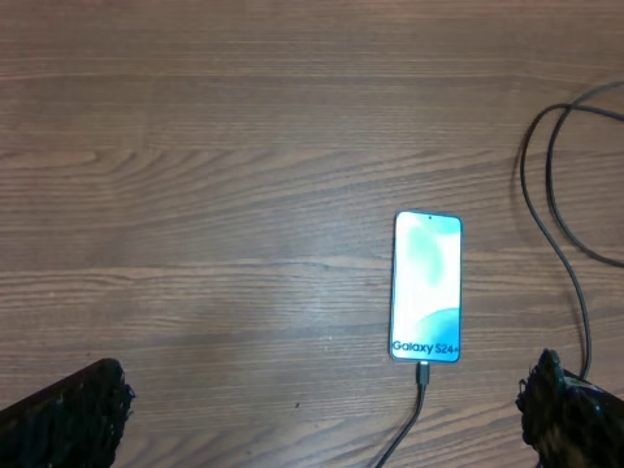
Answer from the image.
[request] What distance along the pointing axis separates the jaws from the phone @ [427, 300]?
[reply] 11.9 inches
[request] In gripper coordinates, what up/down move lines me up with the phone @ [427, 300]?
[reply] 7.4 inches down
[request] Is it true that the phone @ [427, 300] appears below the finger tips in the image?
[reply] no
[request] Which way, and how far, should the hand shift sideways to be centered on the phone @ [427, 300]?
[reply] 3.9 inches to the right
